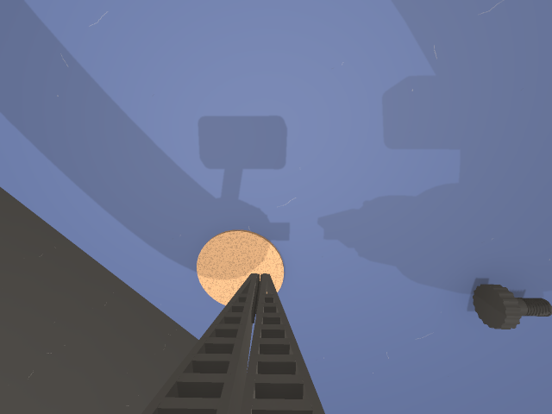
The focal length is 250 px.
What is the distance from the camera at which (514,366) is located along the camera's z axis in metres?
0.27

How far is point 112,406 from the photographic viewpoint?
1.237 feet

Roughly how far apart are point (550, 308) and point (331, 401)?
0.24m

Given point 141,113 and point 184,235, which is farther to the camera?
point 184,235

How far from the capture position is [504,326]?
0.21 meters

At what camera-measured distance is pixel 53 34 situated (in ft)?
0.65

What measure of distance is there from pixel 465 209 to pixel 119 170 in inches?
12.44

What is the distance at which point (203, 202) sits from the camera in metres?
0.23

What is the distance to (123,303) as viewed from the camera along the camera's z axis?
50.4cm

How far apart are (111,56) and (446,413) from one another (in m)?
0.51

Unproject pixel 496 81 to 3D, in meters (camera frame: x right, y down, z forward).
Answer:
(0.171, -0.097, 0.191)

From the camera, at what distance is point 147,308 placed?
53.4 centimetres

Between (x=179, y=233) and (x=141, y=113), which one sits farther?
(x=179, y=233)

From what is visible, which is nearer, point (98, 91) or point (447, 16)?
point (447, 16)

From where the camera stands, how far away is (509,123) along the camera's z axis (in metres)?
0.20

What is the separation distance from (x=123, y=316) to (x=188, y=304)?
32.1cm

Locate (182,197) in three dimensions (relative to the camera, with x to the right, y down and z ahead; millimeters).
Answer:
(-88, -8, 231)
